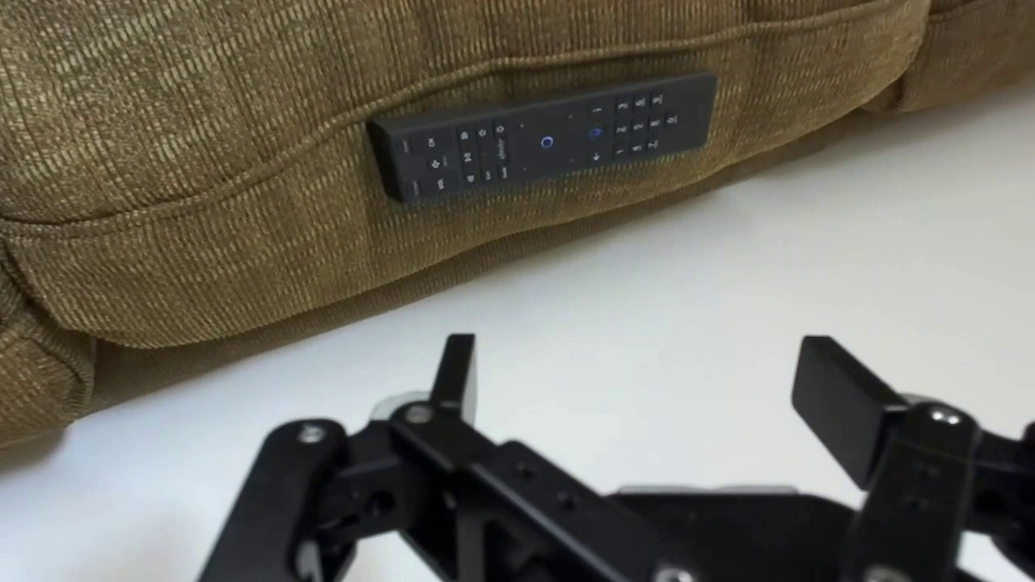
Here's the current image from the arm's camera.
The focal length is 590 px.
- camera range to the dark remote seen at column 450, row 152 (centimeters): 30.1
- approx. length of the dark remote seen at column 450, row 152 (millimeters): 185
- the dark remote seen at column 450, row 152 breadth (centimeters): 4.0
